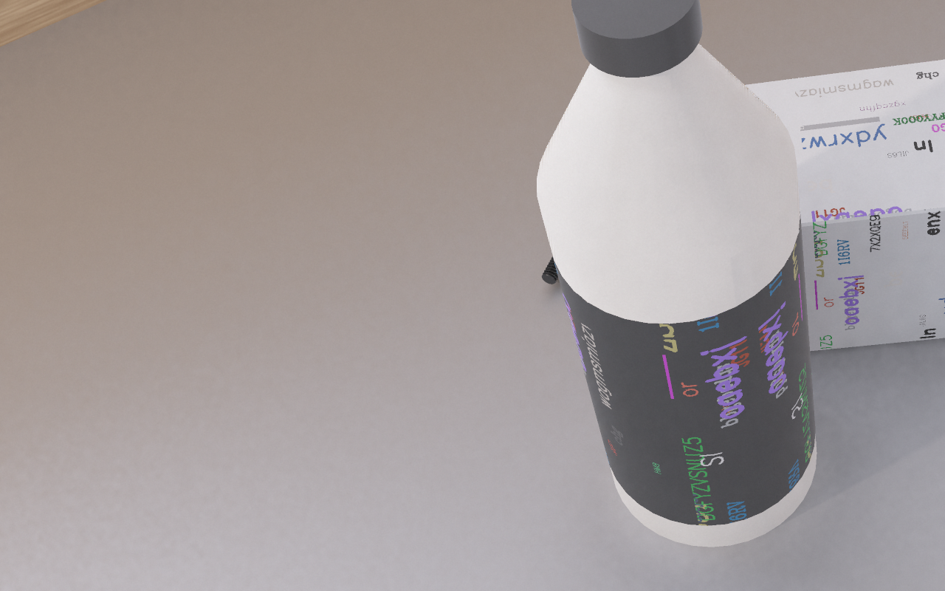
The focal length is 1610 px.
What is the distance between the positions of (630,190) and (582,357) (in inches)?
3.47

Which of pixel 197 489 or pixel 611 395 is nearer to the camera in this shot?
pixel 611 395

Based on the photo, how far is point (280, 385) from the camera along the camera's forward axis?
0.605 m

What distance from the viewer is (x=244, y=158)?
0.679 meters

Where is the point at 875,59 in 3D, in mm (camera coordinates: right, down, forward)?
(160, -94, 639)

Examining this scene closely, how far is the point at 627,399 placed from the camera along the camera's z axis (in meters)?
0.469

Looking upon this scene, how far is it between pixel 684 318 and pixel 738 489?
0.313 ft

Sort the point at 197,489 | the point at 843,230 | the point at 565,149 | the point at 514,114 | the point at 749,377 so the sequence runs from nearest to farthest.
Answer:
the point at 565,149 < the point at 749,377 < the point at 843,230 < the point at 197,489 < the point at 514,114

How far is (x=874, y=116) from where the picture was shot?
20.82 inches

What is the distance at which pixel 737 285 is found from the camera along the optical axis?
42.0 cm

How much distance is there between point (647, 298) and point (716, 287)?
0.018 m

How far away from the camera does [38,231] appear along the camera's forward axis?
679mm

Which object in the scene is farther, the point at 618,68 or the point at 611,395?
the point at 611,395

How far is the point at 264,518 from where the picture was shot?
0.571m

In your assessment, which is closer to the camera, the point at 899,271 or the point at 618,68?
the point at 618,68

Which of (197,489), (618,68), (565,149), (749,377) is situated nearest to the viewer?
(618,68)

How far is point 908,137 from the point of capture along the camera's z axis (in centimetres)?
52.1

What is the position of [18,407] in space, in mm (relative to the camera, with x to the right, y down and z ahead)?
(-176, 43, 625)

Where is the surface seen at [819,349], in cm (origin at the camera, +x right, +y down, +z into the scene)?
(12.2, 1.9, 56.4)

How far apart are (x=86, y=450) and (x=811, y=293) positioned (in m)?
0.274

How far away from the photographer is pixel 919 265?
1.720 feet

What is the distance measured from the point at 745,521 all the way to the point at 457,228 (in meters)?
0.178

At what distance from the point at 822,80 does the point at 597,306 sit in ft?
0.510
